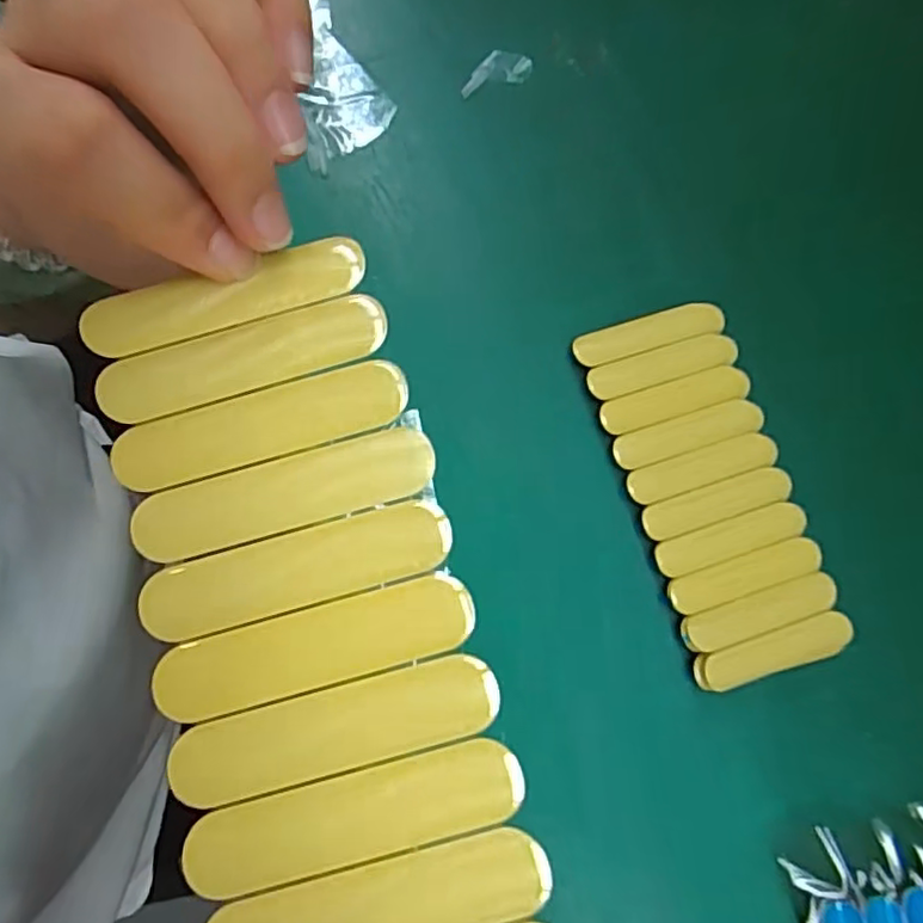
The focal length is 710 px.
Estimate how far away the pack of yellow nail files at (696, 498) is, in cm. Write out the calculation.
Edge pixels: (645, 314), (782, 673)
Actual size ≈ 16.0 cm
Size in the image = √((782 − 645)² + (673 − 314)²) = 384 px
Depth = focal length × actual size / size in the image = 710 × 16.0 / 384 = 29.6 cm
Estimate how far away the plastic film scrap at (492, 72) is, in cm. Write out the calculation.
Edge pixels: (461, 87), (532, 67)
Actual size ≈ 3.5 cm
Size in the image = √((532 − 461)² + (87 − 67)²) = 74 px
Depth = focal length × actual size / size in the image = 710 × 3.5 / 74 = 33.6 cm
